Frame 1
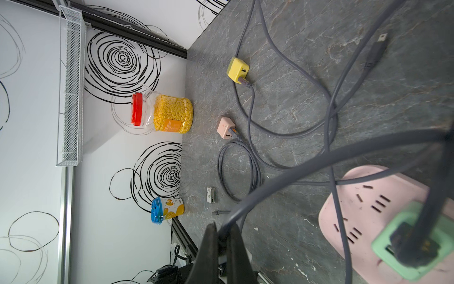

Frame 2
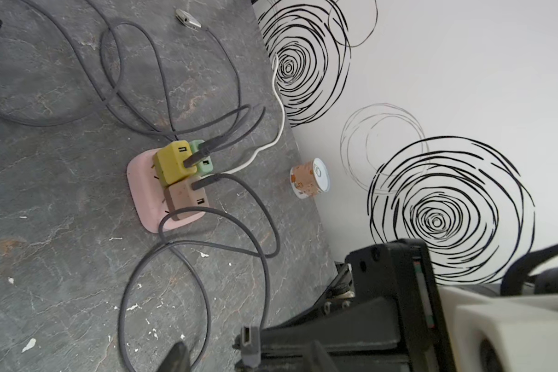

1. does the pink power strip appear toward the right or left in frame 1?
right
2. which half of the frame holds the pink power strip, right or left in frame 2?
left
